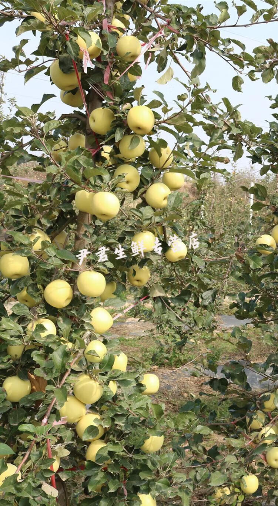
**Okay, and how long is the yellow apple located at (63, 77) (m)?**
It measures roughly 0.08 metres.

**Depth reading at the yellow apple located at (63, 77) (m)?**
It's roughly 1.70 metres from the lens.

